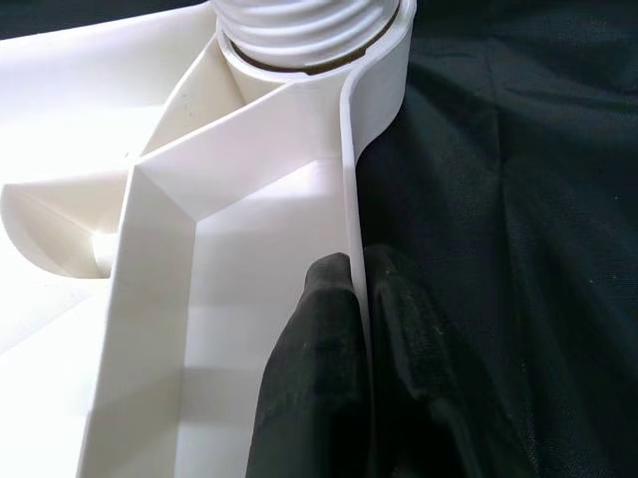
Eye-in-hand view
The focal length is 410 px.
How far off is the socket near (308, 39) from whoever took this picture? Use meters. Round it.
I'd estimate 0.10 m.
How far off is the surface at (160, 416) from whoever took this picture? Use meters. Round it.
I'd estimate 0.11 m.
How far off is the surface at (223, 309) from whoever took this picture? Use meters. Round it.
I'd estimate 0.13 m.
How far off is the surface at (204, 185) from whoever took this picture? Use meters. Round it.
I'd estimate 0.14 m.
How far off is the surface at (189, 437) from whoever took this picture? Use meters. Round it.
I'd estimate 0.12 m.
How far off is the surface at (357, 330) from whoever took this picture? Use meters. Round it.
I'd estimate 0.06 m.
